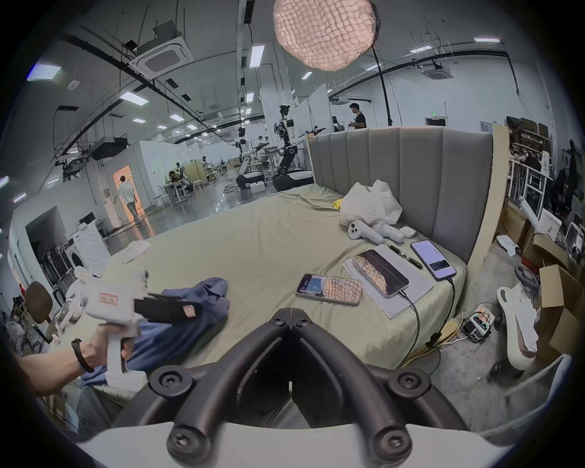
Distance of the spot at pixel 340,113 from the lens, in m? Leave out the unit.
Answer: 7.210
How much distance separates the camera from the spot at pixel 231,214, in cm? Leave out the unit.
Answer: 104.6
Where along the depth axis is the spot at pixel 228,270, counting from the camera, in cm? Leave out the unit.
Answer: 54.1
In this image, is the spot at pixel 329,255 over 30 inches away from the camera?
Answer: no
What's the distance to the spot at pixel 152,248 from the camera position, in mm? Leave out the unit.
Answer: 865
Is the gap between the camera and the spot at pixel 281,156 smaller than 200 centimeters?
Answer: no
